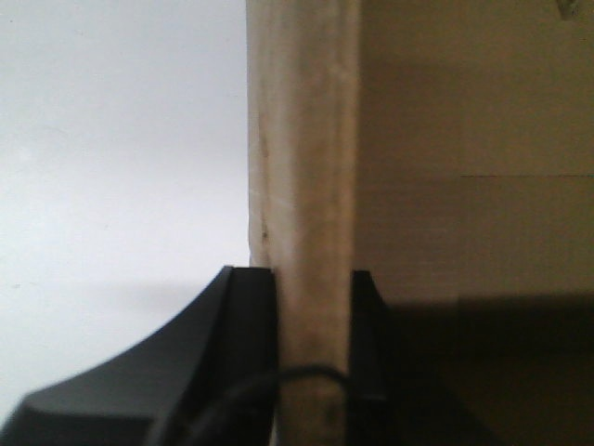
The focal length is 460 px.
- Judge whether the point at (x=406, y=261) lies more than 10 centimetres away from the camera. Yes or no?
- yes
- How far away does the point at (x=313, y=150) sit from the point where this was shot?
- 0.067 metres
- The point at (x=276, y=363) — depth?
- 0.081 metres
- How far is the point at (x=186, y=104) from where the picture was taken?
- 0.393 metres
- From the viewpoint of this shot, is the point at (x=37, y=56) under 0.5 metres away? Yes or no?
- yes
